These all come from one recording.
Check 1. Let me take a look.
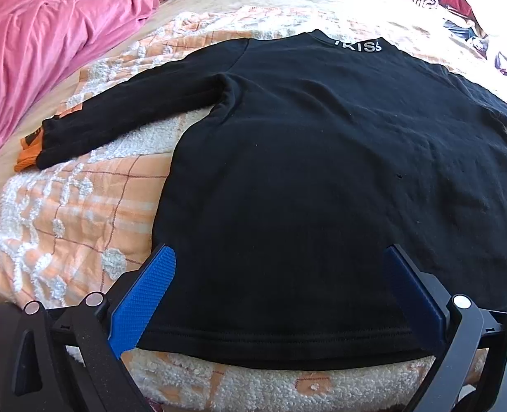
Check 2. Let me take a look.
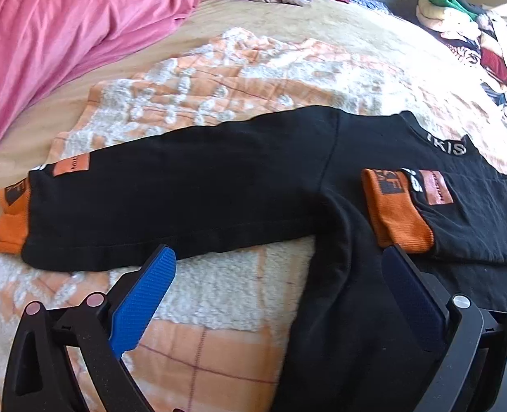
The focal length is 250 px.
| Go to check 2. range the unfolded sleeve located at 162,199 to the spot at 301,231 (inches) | 4 |
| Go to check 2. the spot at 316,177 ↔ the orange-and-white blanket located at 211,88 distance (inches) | 7 |
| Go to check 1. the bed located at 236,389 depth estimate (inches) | 6 |
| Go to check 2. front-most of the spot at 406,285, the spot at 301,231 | spot at 406,285 |
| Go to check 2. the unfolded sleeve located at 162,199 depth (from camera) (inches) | 8 |
